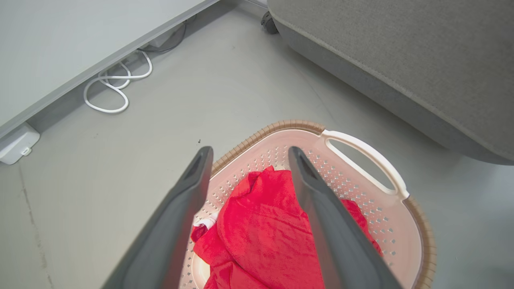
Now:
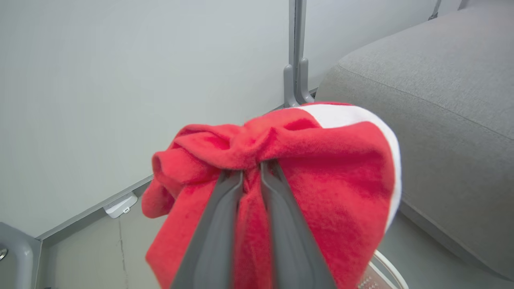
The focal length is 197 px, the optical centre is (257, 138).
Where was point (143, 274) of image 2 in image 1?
[59, 224]
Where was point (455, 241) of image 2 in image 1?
[450, 125]
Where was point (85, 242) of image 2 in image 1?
out of view
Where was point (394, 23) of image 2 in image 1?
out of view
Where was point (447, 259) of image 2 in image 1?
[427, 153]
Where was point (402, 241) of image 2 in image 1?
[377, 139]
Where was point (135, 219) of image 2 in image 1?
[39, 160]
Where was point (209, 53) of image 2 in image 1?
out of view
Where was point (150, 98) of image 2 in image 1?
out of view
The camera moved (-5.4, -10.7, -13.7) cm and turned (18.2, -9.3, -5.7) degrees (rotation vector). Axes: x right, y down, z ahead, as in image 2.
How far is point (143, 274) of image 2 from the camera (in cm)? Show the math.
Same point in image 1: (59, 224)
Lens distortion: too large to triangulate
Depth ≈ 49.1 cm
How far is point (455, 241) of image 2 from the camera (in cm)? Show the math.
Same point in image 1: (450, 125)
Lens distortion: too large to triangulate
Depth ≈ 36.1 cm
